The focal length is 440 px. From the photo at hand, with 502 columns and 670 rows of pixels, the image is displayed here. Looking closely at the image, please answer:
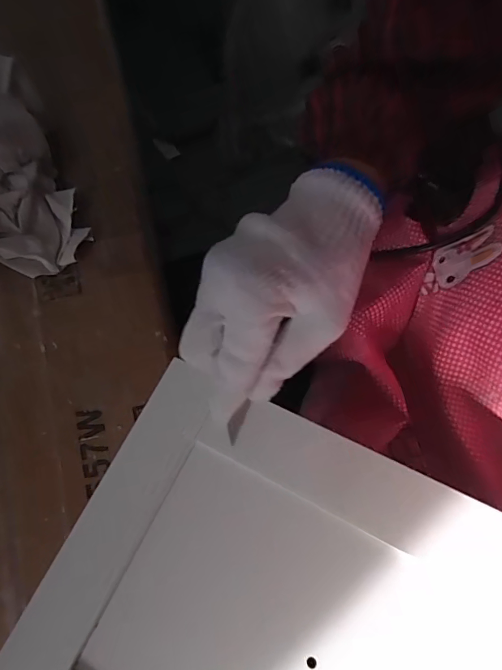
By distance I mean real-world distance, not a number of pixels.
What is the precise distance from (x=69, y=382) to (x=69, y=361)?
15mm

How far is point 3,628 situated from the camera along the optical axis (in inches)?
8.99

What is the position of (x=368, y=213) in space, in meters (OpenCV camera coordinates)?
(0.063, -0.066, 0.245)

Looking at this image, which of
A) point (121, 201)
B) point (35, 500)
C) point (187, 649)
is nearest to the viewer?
point (187, 649)

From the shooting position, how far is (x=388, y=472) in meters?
0.24

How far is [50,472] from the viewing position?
265mm

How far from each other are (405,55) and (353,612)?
11.61 inches

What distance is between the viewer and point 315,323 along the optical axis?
0.779 ft

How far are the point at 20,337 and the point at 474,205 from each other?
34.4cm

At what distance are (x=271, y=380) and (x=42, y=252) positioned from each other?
0.624 ft

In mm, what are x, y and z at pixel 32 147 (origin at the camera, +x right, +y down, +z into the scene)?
(-164, -140, 321)

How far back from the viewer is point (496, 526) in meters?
0.23

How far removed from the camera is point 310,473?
24.9 cm

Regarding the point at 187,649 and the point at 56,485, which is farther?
the point at 56,485

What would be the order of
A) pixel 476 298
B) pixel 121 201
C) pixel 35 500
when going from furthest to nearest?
pixel 121 201 → pixel 476 298 → pixel 35 500

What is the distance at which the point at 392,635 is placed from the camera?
21.7 centimetres

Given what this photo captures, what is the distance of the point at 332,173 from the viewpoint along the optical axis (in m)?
0.25

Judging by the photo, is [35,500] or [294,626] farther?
[35,500]

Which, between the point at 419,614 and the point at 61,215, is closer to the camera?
the point at 419,614

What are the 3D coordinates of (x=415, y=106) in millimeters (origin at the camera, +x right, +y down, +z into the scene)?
(88, -123, 248)

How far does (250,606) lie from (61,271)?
252 mm

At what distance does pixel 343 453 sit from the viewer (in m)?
0.25

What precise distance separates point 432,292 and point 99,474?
0.27 m
